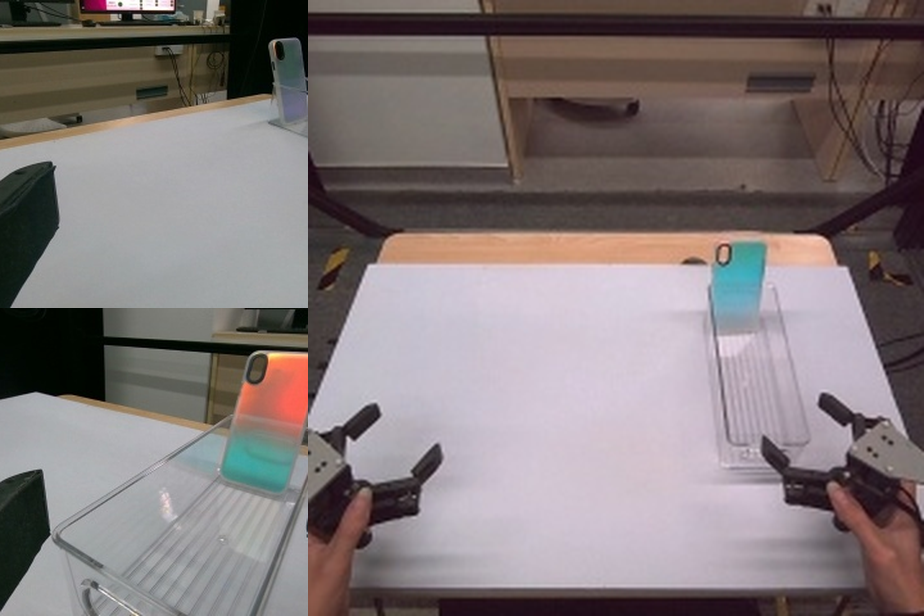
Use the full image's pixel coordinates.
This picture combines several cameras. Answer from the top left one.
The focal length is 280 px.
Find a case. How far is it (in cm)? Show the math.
Position in the image: (290, 80)
Endpoints: (285, 39), (292, 122)
Apparent size = √((292 − 285)² + (122 − 39)²) = 83 px
Actual size ≈ 14.4 cm
Depth = focal length × actual size / apparent size = 280 × 14.4 / 83 = 48.6 cm
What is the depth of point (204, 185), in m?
0.32
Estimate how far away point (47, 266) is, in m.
0.21
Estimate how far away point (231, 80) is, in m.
1.59
